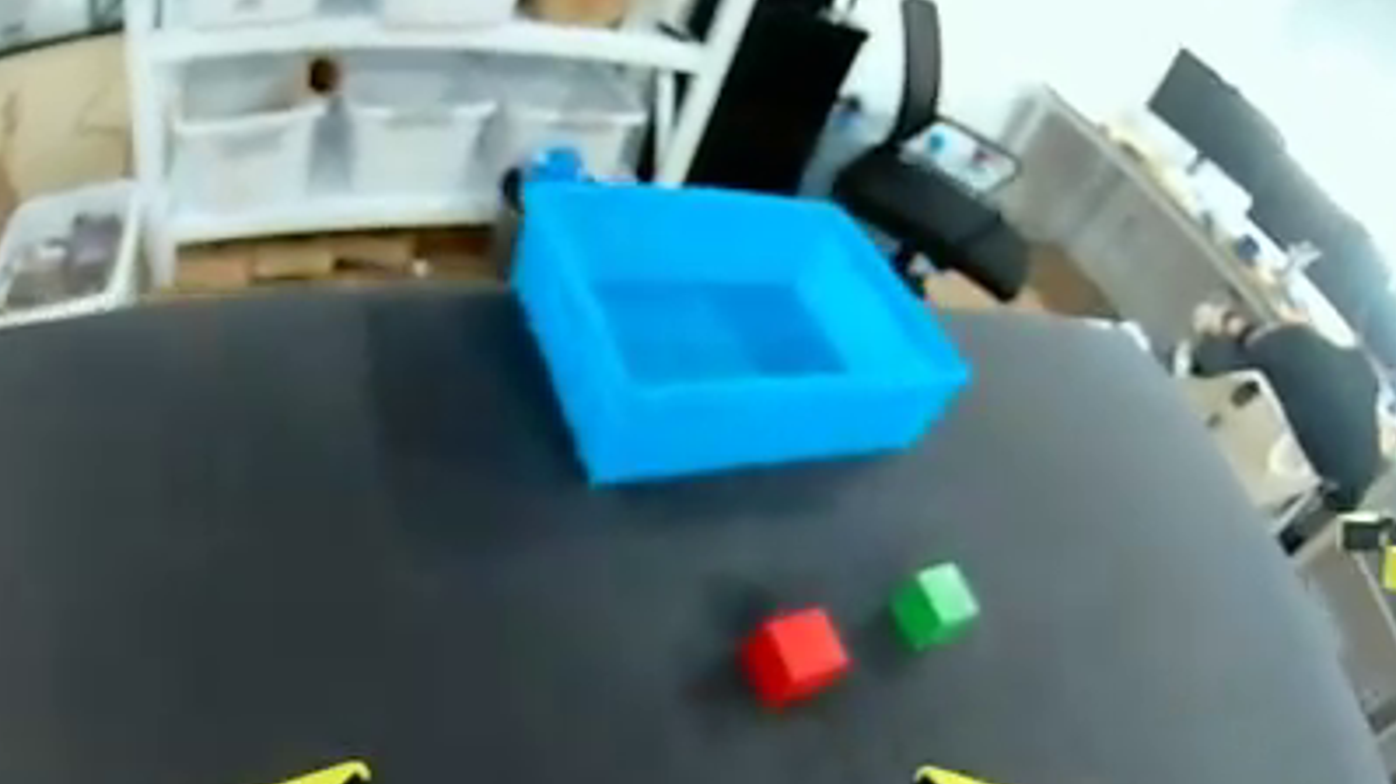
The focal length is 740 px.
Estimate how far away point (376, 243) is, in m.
1.44
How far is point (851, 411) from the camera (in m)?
0.39
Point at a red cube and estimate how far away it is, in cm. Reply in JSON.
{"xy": [792, 656], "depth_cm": 30.4}
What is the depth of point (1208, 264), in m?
2.24
